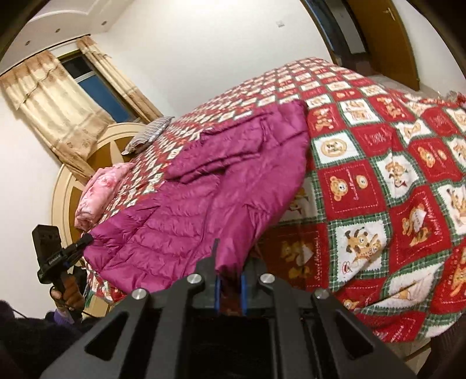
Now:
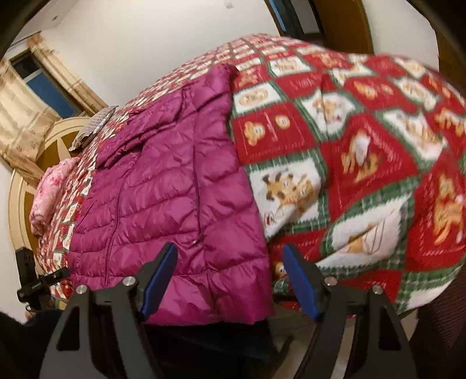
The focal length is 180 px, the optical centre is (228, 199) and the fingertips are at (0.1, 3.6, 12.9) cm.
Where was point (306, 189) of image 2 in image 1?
[376, 247]
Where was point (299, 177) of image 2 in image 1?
[371, 235]
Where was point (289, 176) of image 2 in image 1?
[364, 234]
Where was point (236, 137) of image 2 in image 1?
[323, 189]
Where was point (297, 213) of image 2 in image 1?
[366, 264]
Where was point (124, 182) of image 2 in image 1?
[211, 202]
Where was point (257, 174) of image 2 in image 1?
[341, 229]
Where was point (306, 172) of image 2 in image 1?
[377, 232]
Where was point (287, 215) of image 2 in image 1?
[361, 266]
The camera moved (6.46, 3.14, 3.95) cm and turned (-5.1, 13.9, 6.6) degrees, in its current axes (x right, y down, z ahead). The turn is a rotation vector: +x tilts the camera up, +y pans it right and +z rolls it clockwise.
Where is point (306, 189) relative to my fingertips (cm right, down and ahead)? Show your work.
In image 1: (376, 247)
Lens distortion: too large to triangulate
Depth: about 15.5 cm
Right of the camera: about 7.2 cm
Down from the camera: about -1.0 cm
From the fingertips = (right, down, depth) - fingertips = (7.2, -1.0, 15.5) - (0.1, 3.6, 12.9) = (7.1, -4.6, 2.6) cm
Between the fingers? no
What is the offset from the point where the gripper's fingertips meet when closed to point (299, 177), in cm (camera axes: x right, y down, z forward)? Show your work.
In image 1: (371, 235)
Lens distortion: too large to triangulate
Depth: about 16.4 cm
Right of the camera: about 6.9 cm
Down from the camera: about -2.2 cm
From the fingertips = (right, down, depth) - fingertips = (6.9, -2.2, 16.4) - (0.1, 3.6, 12.9) = (6.8, -5.8, 3.5) cm
Between the fingers? no
